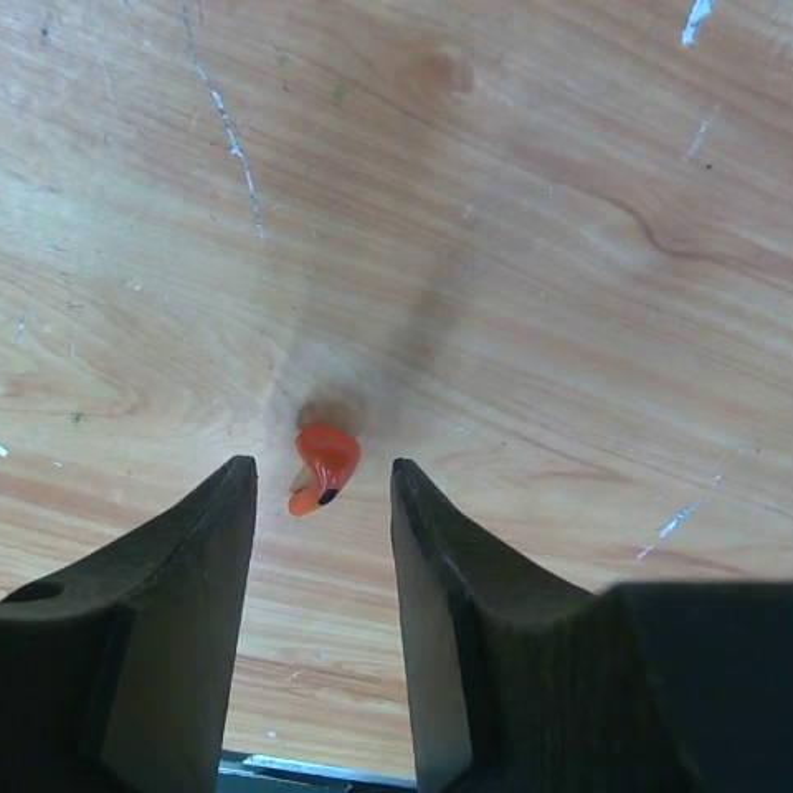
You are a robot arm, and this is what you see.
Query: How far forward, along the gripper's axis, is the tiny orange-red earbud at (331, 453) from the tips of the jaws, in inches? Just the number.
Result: 0.4
